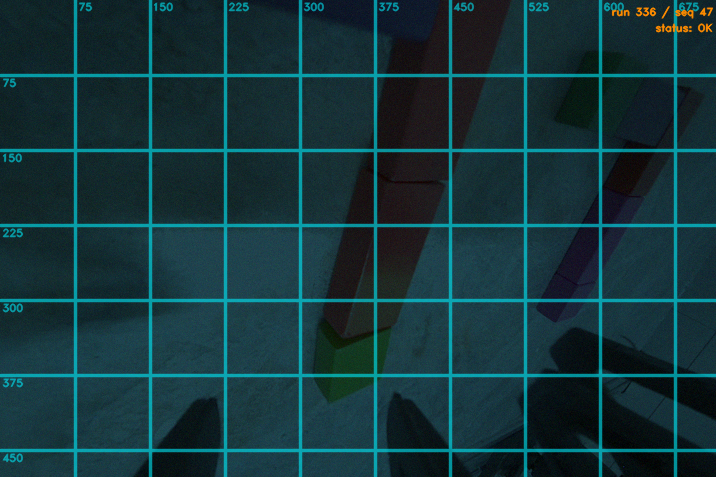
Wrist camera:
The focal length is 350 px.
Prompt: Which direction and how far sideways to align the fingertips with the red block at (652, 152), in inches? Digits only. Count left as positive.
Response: -7.7

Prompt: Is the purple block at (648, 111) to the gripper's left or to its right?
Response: right

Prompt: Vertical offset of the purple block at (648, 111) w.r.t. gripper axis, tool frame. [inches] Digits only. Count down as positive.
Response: -1.9

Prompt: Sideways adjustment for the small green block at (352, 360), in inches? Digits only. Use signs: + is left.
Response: -0.7

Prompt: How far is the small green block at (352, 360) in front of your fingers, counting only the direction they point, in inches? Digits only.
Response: 1.5

